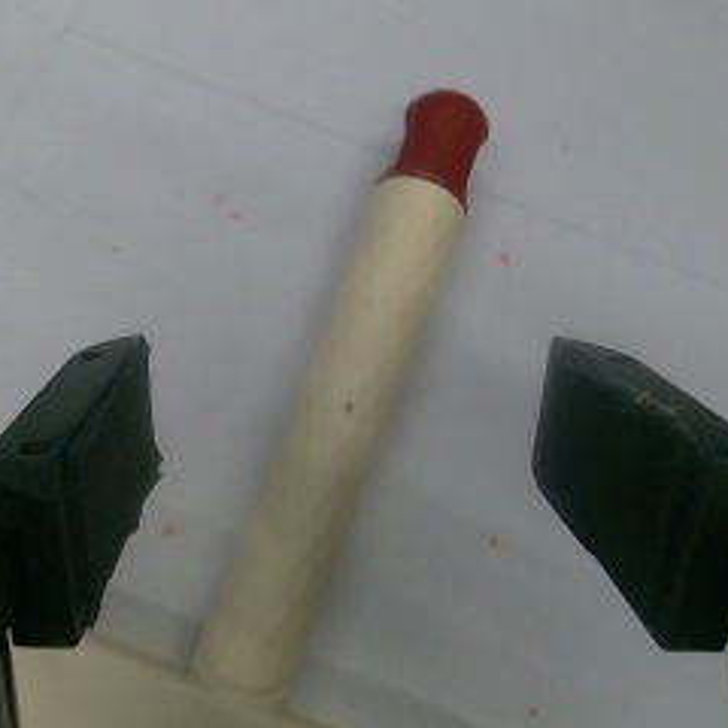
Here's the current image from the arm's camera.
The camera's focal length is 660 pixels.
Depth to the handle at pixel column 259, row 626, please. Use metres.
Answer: 0.14 metres
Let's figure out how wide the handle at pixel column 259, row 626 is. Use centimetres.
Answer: 2 centimetres
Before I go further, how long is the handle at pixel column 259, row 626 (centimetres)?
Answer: 16 centimetres
